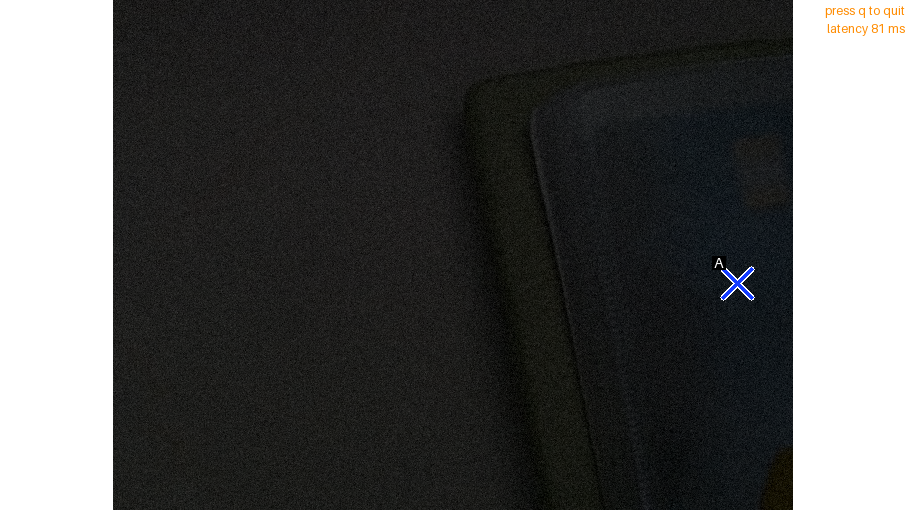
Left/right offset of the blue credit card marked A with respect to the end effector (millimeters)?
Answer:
49 to the right
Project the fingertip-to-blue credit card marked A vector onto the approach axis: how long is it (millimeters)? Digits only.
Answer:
22
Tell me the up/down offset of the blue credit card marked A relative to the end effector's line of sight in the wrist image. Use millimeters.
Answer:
19 up
